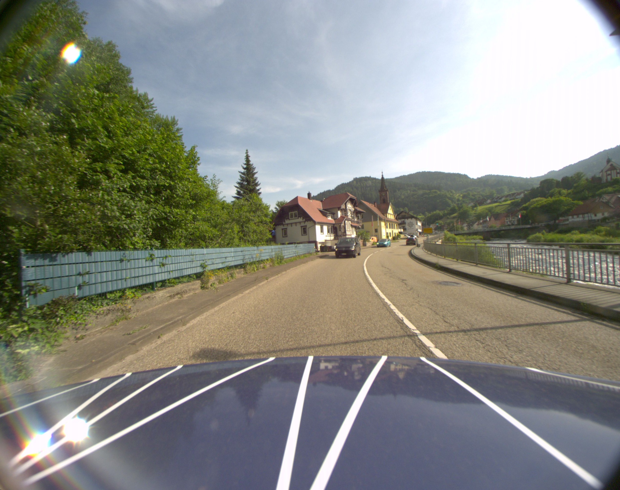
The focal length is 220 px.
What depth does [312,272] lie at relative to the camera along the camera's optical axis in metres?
11.9

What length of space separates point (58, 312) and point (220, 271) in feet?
18.0

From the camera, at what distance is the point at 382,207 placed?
251ft

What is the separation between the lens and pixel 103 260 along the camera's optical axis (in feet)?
13.9

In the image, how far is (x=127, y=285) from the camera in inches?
186

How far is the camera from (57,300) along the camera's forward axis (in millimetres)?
3454

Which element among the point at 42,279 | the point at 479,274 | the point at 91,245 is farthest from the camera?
the point at 479,274

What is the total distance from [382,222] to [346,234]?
31.8 metres

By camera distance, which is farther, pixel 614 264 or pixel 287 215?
pixel 287 215

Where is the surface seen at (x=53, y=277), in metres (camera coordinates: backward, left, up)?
(-3.47, 4.10, -0.47)

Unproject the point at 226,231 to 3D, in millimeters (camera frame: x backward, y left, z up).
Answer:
(-15231, 5896, 1087)

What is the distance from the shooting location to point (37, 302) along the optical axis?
3225 millimetres

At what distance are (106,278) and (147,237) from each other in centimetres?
169

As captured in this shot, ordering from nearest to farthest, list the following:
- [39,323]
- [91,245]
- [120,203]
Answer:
[39,323] < [91,245] < [120,203]

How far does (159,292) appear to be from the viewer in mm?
5731

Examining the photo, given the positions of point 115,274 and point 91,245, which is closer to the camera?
point 91,245

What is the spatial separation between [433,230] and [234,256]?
2197 cm

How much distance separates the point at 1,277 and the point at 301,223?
109 ft

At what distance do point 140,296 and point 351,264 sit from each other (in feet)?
41.1

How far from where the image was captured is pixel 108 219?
402 cm

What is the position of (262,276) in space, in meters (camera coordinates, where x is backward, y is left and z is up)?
(-10.62, 2.40, -1.41)

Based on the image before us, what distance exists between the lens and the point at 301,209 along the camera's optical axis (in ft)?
118

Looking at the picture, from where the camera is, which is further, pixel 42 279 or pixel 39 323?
pixel 42 279
